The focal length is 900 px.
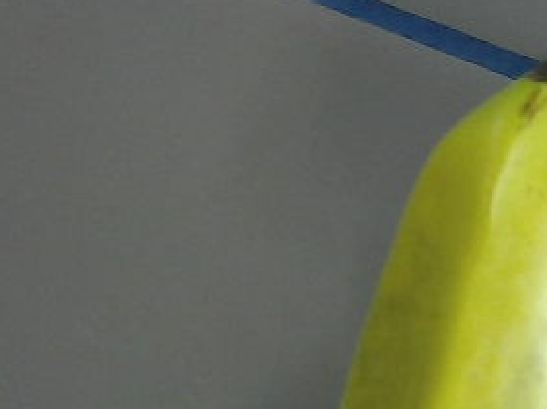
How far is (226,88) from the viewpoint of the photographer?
0.36 m

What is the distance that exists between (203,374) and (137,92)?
4.59 inches

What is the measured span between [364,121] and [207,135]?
6.4 cm

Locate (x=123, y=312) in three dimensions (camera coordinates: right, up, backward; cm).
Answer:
(-5.9, -4.2, -36.2)

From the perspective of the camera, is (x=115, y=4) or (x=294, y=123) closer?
(x=294, y=123)

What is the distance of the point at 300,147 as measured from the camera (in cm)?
35.4

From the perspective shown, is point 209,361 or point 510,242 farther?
point 209,361

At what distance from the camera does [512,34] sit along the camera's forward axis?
1.119 feet

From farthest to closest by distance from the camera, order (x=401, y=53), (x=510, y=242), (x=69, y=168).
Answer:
(x=69, y=168), (x=401, y=53), (x=510, y=242)

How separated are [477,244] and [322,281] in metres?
0.21

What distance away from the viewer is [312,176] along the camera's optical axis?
35.2 cm

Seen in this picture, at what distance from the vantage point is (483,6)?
0.34 metres

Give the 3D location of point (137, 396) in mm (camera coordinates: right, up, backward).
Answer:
(-52, -74, -357)

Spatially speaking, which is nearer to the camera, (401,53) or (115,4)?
(401,53)

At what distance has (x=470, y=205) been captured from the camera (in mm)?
136

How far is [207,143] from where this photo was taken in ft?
1.19

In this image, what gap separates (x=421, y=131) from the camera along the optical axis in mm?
344

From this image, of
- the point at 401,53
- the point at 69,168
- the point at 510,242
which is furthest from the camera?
the point at 69,168

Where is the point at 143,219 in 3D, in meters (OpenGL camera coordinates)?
(-0.052, -0.006, -0.365)

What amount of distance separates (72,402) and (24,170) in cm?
9.6

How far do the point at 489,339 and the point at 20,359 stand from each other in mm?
275

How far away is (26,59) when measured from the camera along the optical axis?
0.38 metres

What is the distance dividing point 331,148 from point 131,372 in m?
0.12
